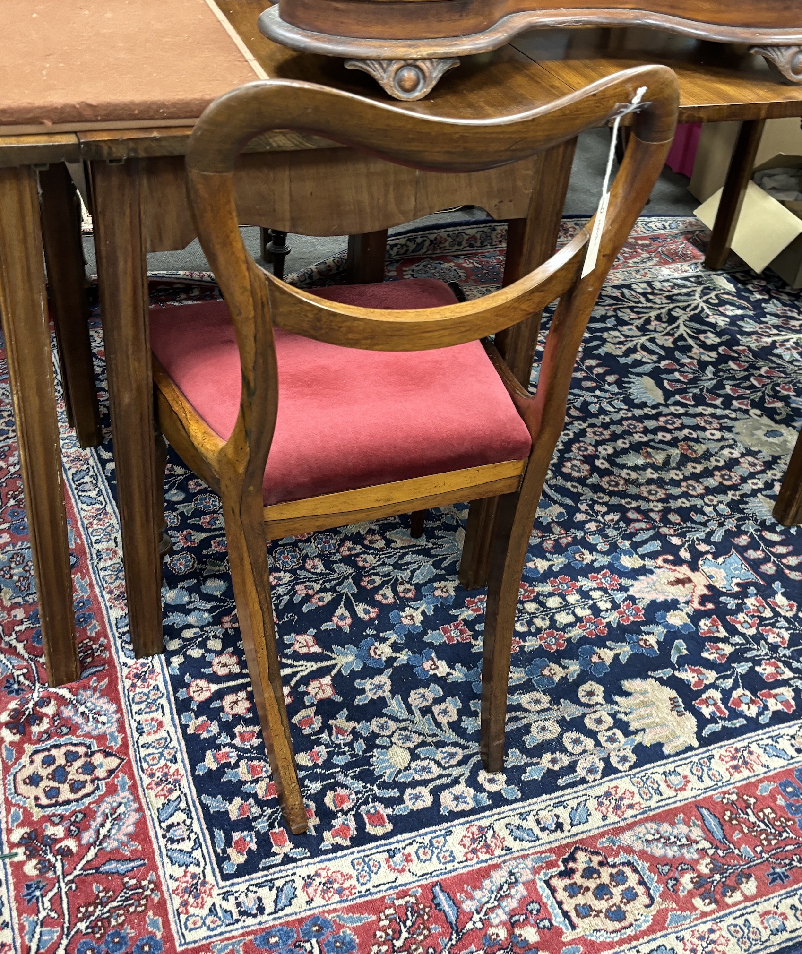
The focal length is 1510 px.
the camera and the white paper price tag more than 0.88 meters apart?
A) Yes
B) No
A) Yes
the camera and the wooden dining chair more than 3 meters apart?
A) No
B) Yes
A) No
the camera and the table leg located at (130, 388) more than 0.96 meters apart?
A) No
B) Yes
B) Yes
